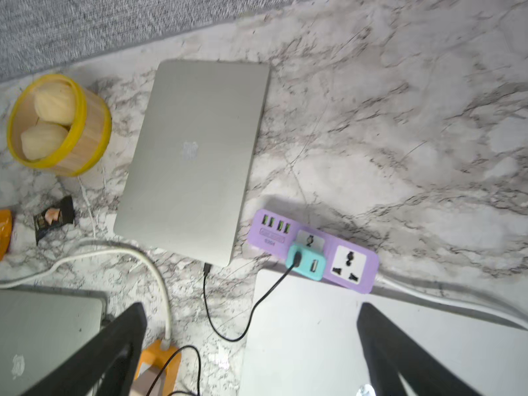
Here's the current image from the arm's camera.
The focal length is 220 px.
### Want to know: the laptop at column 189, row 169 or the purple power strip at column 275, row 231, nearer the gripper tips?
purple power strip

